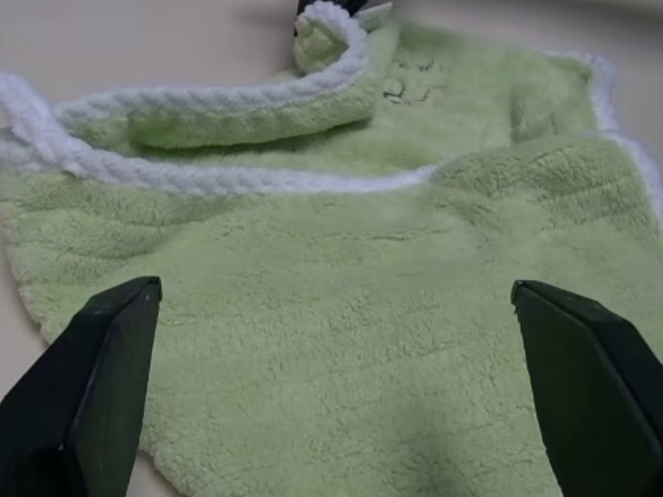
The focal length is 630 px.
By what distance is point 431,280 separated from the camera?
0.737ft

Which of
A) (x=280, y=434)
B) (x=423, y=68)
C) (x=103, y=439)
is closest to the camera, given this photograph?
(x=103, y=439)

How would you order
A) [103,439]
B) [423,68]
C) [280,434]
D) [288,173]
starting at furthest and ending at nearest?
[423,68] > [288,173] > [280,434] > [103,439]

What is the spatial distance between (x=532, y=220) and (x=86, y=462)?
0.206 metres

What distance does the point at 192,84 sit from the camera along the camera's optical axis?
12.42 inches

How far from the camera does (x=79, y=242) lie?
20.2cm

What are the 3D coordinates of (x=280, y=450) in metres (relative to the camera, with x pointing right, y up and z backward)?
(-0.014, -0.056, -0.173)

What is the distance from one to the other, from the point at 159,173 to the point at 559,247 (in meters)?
0.148

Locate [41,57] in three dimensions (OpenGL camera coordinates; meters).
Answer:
(-0.160, 0.105, -0.329)

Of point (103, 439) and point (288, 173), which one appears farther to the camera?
point (288, 173)

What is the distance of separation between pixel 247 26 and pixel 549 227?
8.67 inches

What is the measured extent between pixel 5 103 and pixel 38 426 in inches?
5.76

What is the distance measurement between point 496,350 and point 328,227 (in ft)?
0.248

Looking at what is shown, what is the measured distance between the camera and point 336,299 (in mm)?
215

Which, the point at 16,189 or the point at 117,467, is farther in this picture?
the point at 16,189

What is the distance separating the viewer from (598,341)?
0.095 m

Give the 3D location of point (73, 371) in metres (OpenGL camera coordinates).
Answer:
(-0.036, -0.017, -0.085)

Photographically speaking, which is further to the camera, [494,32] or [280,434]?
[494,32]

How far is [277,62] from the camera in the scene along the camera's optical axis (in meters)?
0.337

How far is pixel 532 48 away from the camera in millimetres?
367

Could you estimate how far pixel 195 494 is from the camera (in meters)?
0.161

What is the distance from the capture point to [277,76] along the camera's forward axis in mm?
316

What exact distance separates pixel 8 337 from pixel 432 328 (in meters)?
0.136
